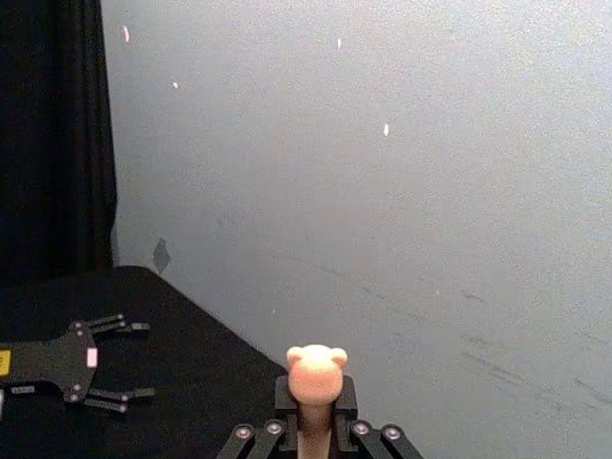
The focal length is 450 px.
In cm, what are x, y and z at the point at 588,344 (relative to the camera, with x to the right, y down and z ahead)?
(23.3, 9.5, 37.1)

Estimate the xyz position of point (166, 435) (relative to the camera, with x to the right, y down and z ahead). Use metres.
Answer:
(-0.162, 0.240, 0.507)

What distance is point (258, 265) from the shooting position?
66.9cm

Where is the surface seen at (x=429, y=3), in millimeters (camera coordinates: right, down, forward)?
(115, -209, 426)

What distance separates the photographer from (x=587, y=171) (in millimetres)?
355

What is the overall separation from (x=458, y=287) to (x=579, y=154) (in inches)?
6.26

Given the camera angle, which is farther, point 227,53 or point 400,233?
point 227,53

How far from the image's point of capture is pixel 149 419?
527 mm

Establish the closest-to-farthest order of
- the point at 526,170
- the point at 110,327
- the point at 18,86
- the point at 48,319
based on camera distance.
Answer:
the point at 526,170 → the point at 110,327 → the point at 48,319 → the point at 18,86

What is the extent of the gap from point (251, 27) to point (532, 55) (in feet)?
1.21

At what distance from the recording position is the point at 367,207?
51.3cm

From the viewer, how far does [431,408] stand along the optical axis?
0.49 metres

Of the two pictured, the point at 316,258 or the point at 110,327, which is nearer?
the point at 110,327

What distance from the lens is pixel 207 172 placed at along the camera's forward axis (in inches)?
28.70

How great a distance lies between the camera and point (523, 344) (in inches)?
16.07

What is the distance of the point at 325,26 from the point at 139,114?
486mm

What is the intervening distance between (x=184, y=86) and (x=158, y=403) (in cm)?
49.1

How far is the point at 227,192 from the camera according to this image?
69.9 centimetres

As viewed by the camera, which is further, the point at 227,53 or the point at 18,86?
the point at 18,86

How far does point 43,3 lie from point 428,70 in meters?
0.79

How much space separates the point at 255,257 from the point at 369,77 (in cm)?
31.3

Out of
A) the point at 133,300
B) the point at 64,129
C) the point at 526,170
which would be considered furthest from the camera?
the point at 64,129

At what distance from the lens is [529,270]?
0.40 meters
